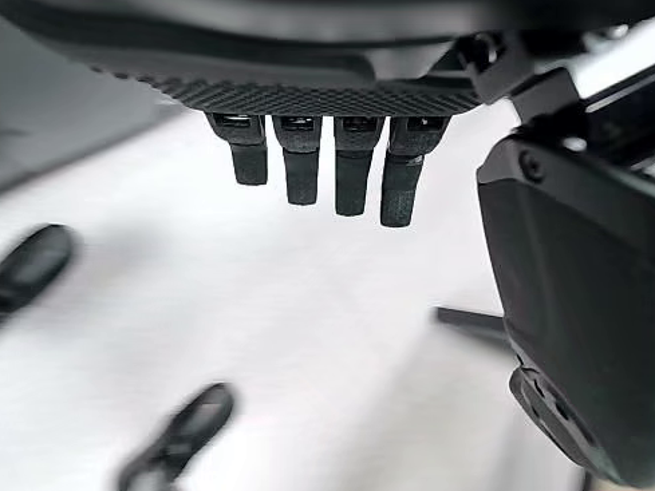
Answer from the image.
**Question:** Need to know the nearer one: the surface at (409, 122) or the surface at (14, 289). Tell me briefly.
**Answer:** That would be the surface at (409, 122).

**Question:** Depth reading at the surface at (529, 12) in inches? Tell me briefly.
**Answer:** Somewhere near 1.9 inches.

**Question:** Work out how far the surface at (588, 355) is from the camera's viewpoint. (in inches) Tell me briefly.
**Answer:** 2.7 inches or so.

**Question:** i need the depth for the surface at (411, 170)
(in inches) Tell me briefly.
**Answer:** It's 6.1 inches away.

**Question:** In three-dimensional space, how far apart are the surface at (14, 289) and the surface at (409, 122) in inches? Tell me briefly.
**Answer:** Somewhere around 20.2 inches.

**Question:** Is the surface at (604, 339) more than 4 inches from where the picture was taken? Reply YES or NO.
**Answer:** NO

